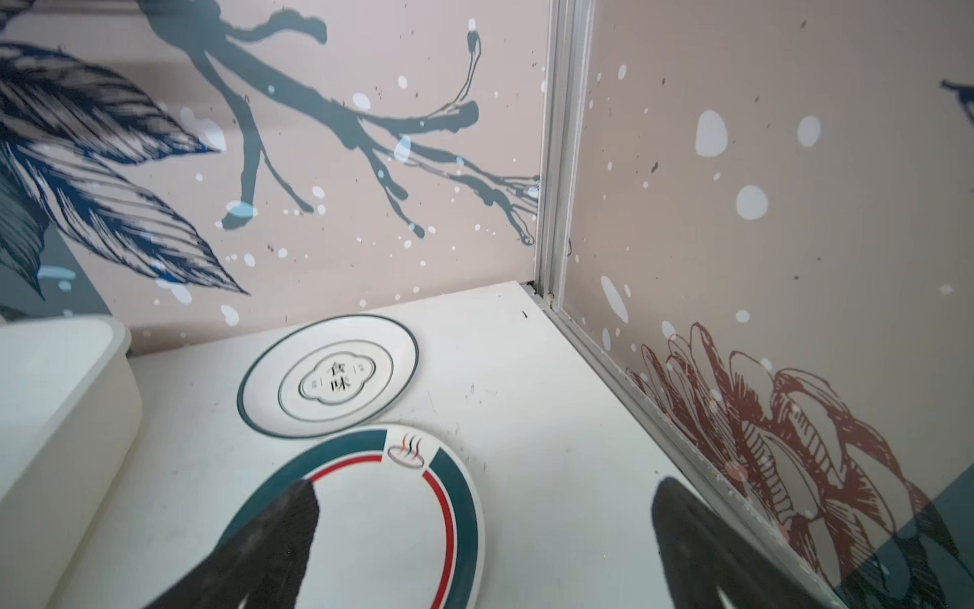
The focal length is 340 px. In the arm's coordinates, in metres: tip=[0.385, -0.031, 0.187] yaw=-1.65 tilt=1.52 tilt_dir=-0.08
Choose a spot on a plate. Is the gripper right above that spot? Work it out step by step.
Plate: pixel (336, 371)
Going straight down, the gripper lands: below the image
Offset right in the image: about -0.174 m
Offset up in the image: about 0.245 m
Image right, in the arm's axes = (cos(yaw), sin(yaw)) = (cos(-1.65), sin(-1.65)) = (-0.079, -0.997)
Image up, in the arm's axes = (-sin(yaw), cos(yaw)) = (0.997, -0.079)
Move = offset right * image right + offset up * image up = -0.174 * (-0.079, -0.997) + 0.245 * (0.997, -0.079) = (0.258, 0.154) m
Goal = tip + move = (0.385, -0.031) + (0.258, 0.154) = (0.643, 0.123) m
Length of the move = sqrt(0.258^2 + 0.154^2) = 0.300 m
Lined up (within 0.02 m)? 0.300 >= 0.02, so no
